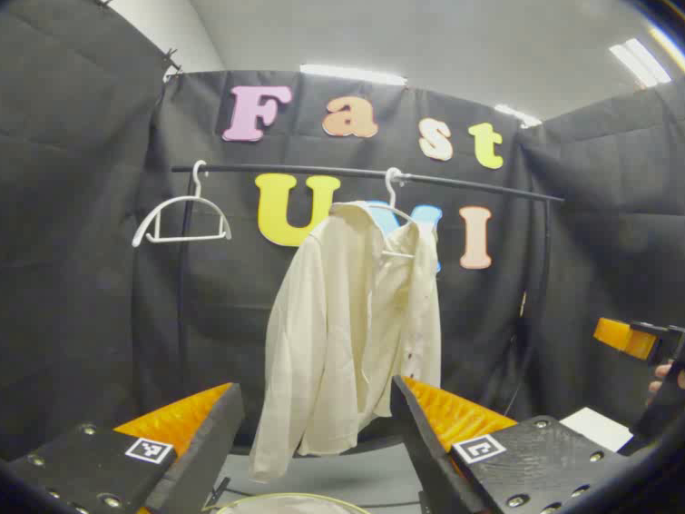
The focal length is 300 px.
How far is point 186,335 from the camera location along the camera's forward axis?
1.071 metres

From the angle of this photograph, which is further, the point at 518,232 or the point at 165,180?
the point at 518,232

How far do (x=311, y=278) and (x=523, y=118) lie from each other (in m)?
1.660

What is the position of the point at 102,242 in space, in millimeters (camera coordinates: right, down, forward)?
(-893, -52, 814)

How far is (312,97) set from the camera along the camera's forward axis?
113.0 cm

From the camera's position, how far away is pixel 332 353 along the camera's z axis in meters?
0.505

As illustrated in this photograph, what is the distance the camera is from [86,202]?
28.12 inches

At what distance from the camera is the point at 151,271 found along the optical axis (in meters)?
1.031

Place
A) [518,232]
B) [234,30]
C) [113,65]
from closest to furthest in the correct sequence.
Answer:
[113,65]
[518,232]
[234,30]

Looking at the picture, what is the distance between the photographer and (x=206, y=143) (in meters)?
1.073

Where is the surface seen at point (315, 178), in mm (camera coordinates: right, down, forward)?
(-108, -365, 1146)

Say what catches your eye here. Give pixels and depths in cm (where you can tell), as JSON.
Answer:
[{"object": "black rail", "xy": [459, 183]}, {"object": "cream shirt", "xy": [350, 320], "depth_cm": 54.9}, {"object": "empty white hanger", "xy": [182, 220]}]

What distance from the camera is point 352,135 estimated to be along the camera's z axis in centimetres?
117.0

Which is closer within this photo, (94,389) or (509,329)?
(94,389)

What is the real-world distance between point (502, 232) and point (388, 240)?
35.89 inches

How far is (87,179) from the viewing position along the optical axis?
0.698m

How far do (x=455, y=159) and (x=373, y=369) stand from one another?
110.8 cm

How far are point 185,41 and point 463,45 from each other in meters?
2.228
